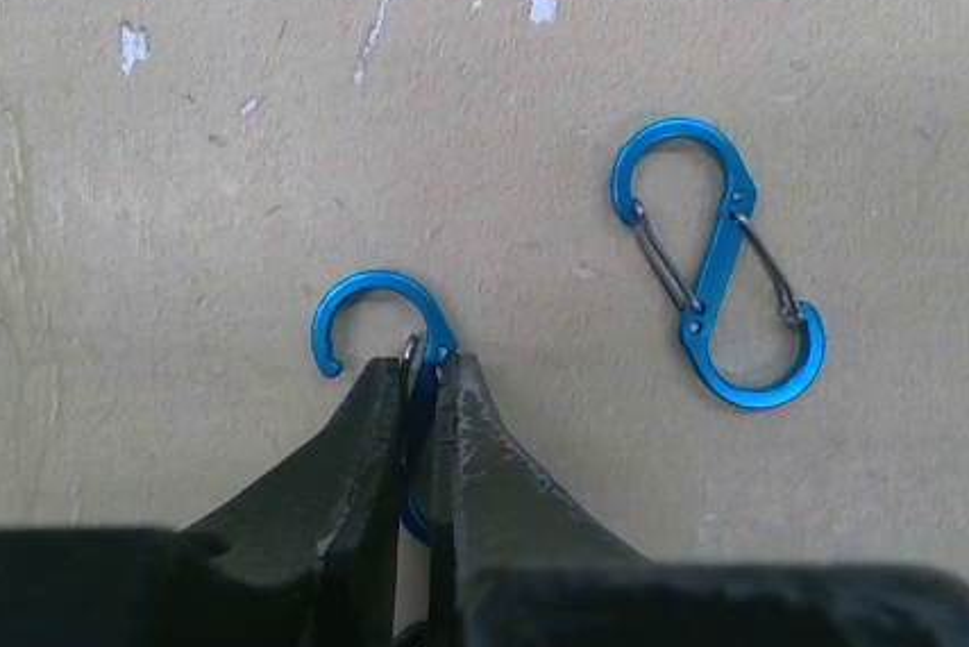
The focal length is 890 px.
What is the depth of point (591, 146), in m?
0.152
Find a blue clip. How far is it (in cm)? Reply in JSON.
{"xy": [697, 300], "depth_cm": 14.7}
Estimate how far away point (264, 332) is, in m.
0.154
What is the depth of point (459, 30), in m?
0.152
